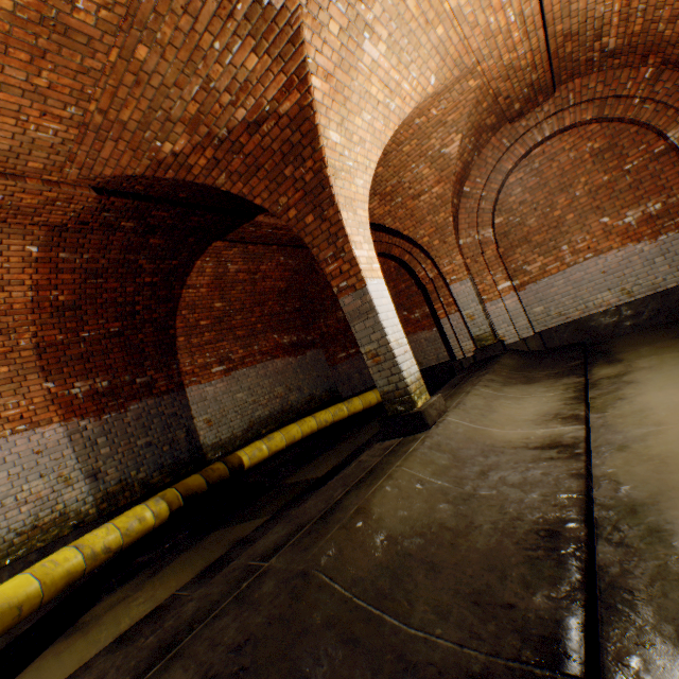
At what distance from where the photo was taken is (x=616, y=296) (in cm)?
676

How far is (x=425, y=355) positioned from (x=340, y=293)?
19.5ft

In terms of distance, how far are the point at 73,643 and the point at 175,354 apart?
15.7ft

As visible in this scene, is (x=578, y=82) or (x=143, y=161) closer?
(x=143, y=161)

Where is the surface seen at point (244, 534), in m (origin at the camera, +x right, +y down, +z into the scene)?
(-1.20, 2.45, 4.28)

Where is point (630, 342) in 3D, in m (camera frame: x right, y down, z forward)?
(5.13, 0.05, 5.98)

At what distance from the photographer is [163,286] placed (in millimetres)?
6773

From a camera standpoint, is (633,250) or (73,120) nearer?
(73,120)

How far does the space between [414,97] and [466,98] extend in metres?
1.55

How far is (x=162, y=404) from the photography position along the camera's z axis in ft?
22.0

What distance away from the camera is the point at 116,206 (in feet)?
15.6

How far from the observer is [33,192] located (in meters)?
3.99

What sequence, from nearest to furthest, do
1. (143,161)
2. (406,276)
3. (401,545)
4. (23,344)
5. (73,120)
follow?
(401,545) < (73,120) < (143,161) < (23,344) < (406,276)

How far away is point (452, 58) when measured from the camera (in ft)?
15.1

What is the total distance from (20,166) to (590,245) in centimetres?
913

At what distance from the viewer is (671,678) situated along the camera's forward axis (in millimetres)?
1236

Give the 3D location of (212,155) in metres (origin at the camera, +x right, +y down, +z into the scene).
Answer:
(-1.50, -2.18, 4.01)

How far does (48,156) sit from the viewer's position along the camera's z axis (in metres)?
3.76

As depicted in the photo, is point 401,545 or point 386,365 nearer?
point 401,545

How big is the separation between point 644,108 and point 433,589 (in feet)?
27.0

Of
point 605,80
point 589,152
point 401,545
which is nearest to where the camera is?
point 401,545

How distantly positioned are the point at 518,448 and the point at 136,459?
613cm

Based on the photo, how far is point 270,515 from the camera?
4594 mm
